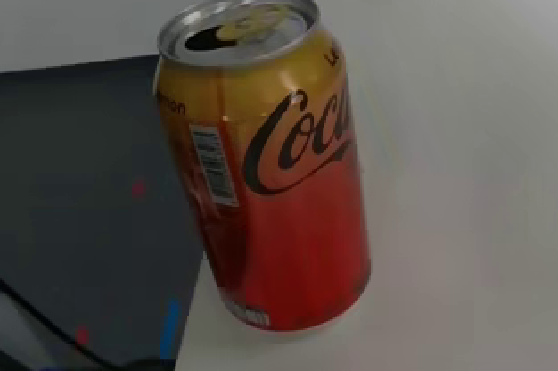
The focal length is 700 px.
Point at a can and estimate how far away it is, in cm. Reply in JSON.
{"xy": [259, 120], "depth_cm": 22.5}
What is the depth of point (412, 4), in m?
0.51
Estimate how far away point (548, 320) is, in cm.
27.7
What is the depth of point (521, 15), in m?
0.48
